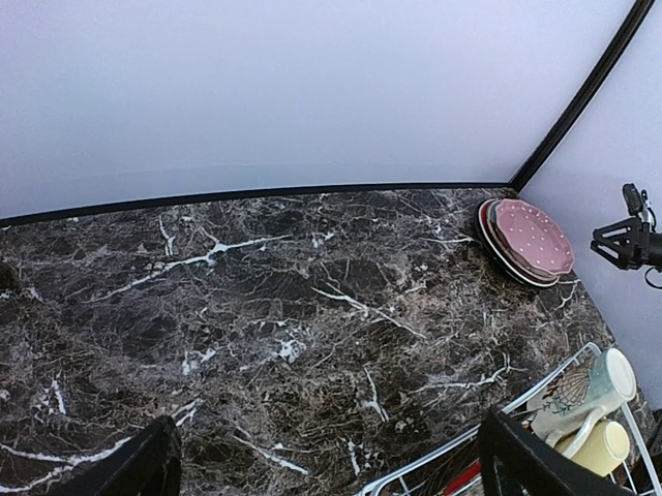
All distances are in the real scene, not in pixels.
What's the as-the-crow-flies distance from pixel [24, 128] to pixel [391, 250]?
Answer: About 54.7 cm.
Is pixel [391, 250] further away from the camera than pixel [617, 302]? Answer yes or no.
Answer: No
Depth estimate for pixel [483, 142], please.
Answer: 69.0 cm from the camera.
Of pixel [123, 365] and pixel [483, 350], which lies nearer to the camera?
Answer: The nearer one is pixel [123, 365].
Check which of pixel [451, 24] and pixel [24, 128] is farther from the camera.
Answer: Farther: pixel [451, 24]
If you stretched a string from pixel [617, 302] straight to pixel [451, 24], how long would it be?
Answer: 72.6 cm or so.
